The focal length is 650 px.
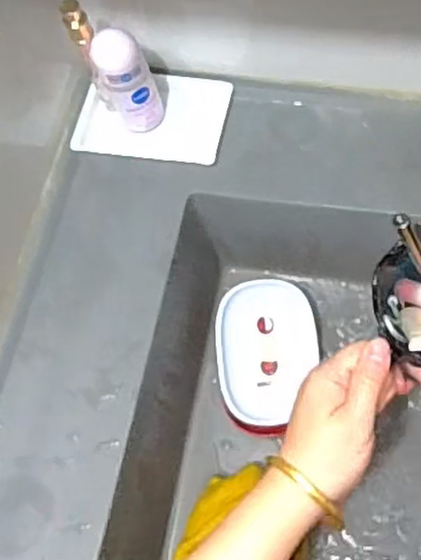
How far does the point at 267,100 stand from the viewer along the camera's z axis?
1.903 feet

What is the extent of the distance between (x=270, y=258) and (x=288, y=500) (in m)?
0.284

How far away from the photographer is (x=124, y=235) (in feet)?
1.807

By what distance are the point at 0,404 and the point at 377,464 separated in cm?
31.0

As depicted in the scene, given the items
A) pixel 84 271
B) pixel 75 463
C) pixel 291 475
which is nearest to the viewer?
pixel 291 475

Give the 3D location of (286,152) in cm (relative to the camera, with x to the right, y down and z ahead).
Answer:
(6.7, -11.3, 55.9)

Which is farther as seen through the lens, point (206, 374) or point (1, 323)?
point (206, 374)

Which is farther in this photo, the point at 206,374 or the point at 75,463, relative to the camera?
the point at 206,374

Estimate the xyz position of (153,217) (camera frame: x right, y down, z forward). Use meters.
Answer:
(-0.046, -0.054, 0.551)

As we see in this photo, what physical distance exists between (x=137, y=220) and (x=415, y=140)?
0.248 meters

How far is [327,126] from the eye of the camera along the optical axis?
1.848 ft

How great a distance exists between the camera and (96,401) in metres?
0.504

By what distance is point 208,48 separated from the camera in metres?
0.598

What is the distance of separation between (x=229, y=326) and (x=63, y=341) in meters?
0.143

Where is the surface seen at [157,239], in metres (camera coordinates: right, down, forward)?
(-0.042, -0.034, 0.542)

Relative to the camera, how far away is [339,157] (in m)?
0.551

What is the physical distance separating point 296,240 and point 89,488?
0.263m

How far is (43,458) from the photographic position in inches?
19.43

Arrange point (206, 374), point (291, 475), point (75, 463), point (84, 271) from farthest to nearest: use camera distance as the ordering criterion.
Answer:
point (206, 374), point (84, 271), point (75, 463), point (291, 475)

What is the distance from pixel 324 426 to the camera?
368 mm

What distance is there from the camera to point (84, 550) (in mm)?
467

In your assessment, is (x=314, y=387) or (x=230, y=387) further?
(x=230, y=387)

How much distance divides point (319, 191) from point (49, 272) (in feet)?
0.757
